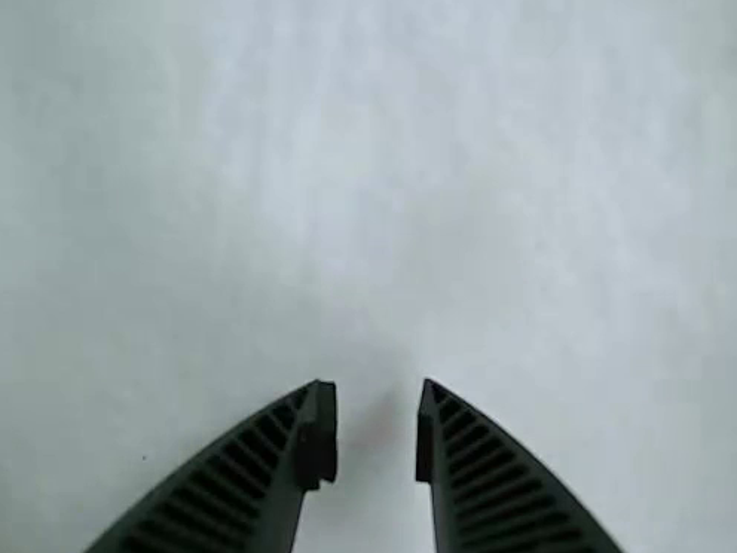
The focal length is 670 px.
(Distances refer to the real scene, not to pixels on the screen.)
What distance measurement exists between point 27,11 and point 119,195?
0.044m

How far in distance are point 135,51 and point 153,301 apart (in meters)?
0.054

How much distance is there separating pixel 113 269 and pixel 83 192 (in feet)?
0.058

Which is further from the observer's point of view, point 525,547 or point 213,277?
point 213,277

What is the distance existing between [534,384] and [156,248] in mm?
86

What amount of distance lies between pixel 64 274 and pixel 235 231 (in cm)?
4.0

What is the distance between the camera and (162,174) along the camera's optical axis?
0.147 meters

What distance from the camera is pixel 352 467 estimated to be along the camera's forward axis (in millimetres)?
141

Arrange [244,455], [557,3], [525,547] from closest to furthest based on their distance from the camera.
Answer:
[525,547], [244,455], [557,3]

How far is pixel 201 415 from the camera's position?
0.478ft

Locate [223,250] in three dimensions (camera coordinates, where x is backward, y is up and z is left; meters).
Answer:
(-0.145, 0.006, 0.031)

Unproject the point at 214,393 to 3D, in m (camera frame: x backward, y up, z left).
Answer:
(-0.145, -0.025, 0.034)

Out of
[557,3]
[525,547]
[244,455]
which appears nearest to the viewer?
[525,547]

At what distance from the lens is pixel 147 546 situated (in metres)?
0.088

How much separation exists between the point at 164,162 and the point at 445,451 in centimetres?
8.6

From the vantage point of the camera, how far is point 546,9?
0.133 meters

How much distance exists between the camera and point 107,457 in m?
0.148

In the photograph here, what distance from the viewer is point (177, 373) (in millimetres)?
146

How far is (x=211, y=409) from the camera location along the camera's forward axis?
0.477 feet

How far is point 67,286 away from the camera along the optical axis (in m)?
0.149

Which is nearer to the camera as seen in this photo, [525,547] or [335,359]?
[525,547]

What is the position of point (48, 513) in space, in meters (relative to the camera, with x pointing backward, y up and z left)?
(-0.148, -0.053, 0.071)
